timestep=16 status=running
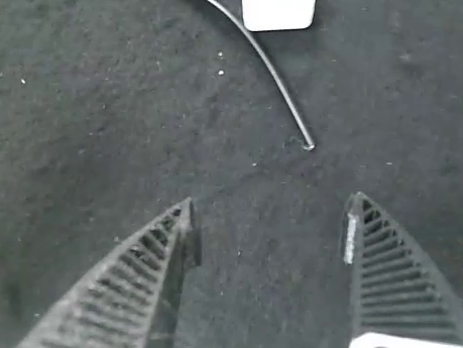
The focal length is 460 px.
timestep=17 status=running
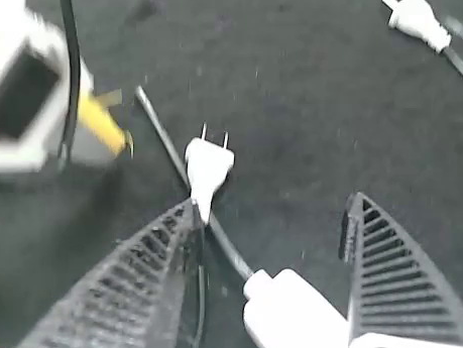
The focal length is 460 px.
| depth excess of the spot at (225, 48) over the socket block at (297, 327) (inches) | 4 |
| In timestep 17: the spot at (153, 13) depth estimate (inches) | 12 |
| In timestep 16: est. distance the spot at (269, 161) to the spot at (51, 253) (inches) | 4 |
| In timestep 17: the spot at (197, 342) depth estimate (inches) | 8 |
